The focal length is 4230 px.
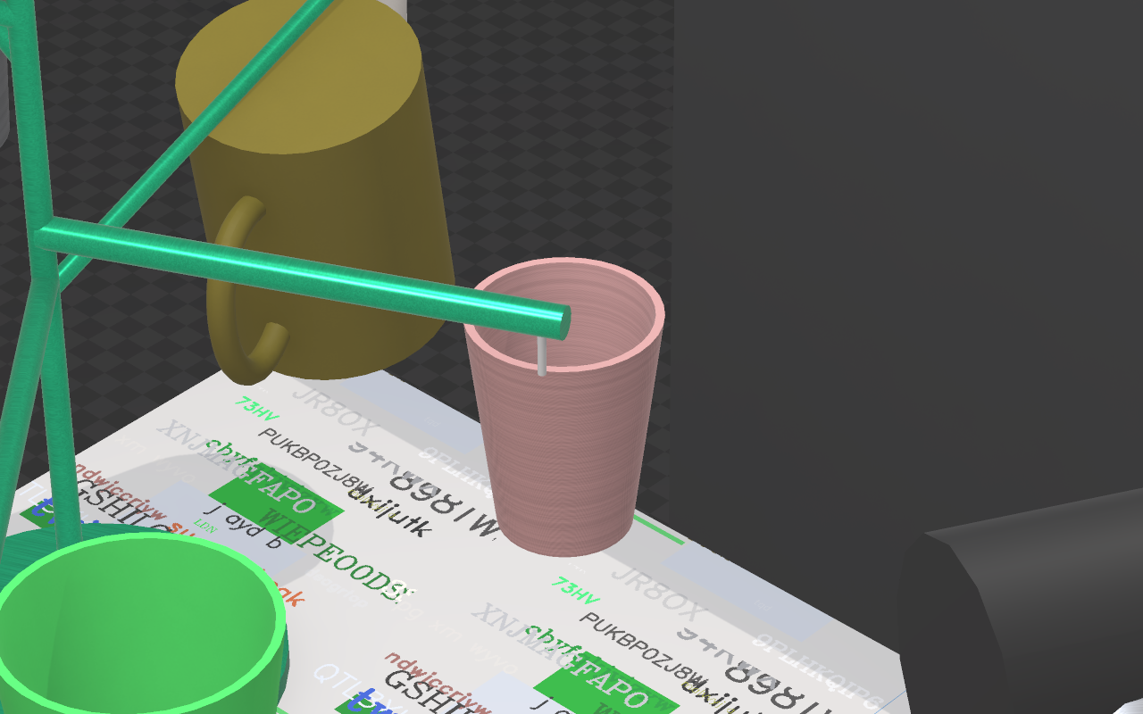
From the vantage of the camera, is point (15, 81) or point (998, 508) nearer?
point (15, 81)

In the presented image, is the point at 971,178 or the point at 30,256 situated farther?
the point at 971,178

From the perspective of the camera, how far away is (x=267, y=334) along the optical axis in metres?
1.493

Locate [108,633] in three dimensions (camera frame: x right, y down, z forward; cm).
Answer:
(-14.4, 8.6, 131.5)

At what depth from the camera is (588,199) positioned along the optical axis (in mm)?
3029

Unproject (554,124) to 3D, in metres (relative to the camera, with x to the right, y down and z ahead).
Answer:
(-0.012, -0.171, 3.112)

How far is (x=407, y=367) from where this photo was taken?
286.1 centimetres

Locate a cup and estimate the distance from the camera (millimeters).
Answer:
[568,415], 1364 millimeters

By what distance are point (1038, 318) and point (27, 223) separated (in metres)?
0.505

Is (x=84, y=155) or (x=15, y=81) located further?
(x=84, y=155)

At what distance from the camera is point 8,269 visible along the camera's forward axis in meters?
2.959

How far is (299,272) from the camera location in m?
1.357

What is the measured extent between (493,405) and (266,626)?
0.427 ft

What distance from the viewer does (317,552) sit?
61.17 inches

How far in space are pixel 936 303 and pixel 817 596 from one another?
0.643ft

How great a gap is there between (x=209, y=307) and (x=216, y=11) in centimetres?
182.5

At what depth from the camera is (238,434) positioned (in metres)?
1.614

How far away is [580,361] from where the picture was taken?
1.420 m
